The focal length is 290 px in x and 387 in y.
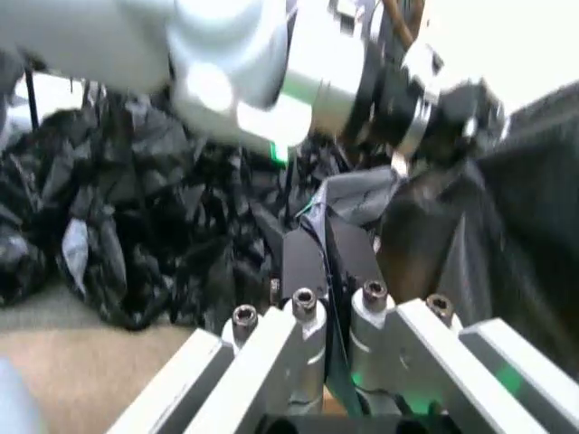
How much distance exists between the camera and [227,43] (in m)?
0.21

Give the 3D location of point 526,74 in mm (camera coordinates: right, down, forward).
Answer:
(403, -181, 484)

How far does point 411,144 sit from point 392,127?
21 mm

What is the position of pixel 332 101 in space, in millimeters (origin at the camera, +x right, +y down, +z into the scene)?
(37, -70, 235)

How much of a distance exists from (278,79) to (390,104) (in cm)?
9.2

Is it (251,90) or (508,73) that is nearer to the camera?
(251,90)

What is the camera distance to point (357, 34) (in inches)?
9.14

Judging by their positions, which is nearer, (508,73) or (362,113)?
(362,113)

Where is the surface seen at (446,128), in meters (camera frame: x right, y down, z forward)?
(0.131, -0.055, 0.238)

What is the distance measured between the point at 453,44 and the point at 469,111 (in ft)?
1.62

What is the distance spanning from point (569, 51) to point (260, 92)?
501 millimetres

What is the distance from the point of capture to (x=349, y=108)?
237 mm

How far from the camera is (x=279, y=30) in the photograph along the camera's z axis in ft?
0.72

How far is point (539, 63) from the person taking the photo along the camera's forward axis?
0.47 metres

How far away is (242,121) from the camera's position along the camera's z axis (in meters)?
0.23

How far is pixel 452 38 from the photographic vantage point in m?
0.62

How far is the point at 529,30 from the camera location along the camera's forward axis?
48.6 cm

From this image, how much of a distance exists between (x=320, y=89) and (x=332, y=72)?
0.043ft

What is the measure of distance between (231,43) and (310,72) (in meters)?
0.06

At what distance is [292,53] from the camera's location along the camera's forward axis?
0.23 metres
